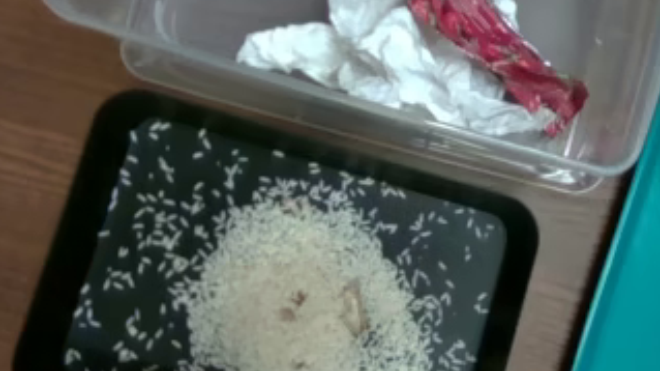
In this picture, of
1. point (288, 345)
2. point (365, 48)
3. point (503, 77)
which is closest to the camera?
point (365, 48)

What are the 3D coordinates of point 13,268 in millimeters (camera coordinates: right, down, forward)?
(-192, 51, 445)

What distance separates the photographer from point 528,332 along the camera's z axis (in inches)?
16.74

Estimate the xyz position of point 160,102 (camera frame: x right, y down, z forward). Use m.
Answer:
(-0.105, -0.052, 0.443)

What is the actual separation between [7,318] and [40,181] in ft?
0.28

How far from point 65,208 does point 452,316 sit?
0.25 metres

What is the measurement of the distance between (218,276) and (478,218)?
169 millimetres

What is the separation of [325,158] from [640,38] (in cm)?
20.4

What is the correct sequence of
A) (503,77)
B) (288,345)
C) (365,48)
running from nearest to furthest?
(365,48), (503,77), (288,345)

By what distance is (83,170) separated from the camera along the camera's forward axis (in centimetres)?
43.8

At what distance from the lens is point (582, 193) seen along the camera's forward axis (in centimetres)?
43.0

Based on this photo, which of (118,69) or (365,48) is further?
(118,69)

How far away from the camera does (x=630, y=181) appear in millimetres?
429

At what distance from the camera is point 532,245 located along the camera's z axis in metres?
0.42

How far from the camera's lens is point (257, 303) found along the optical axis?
16.95 inches

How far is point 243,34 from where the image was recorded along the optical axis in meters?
0.45

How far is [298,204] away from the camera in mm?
435

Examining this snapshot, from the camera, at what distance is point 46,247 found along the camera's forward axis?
0.44 metres

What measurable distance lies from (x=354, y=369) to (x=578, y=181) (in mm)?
189

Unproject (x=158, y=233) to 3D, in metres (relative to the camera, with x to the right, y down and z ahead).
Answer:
(-0.105, 0.029, 0.438)

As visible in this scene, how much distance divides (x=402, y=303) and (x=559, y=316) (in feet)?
0.34

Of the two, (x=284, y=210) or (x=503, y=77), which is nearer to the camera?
(x=503, y=77)

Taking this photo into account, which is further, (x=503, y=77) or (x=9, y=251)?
(x=9, y=251)
